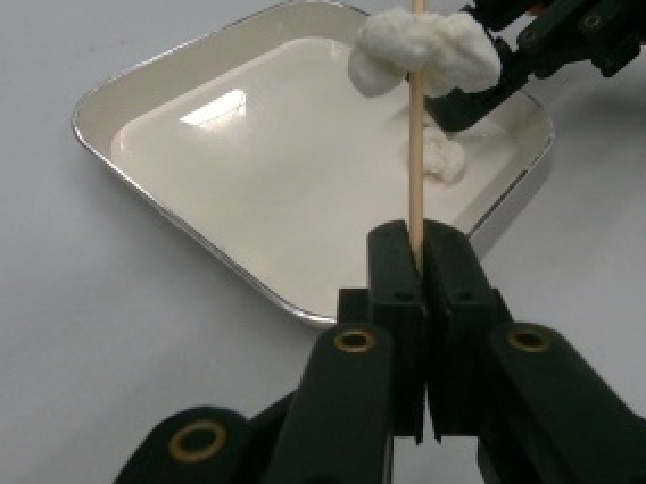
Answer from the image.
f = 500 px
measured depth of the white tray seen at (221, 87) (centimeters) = 23.0
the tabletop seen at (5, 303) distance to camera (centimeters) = 15.9
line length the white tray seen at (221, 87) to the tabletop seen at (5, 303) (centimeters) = 12.6
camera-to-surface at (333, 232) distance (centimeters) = 18.0
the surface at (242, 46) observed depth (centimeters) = 23.8
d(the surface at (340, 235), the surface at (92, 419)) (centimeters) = 9.4
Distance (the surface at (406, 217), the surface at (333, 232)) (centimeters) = 2.9
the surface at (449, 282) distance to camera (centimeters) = 7.8
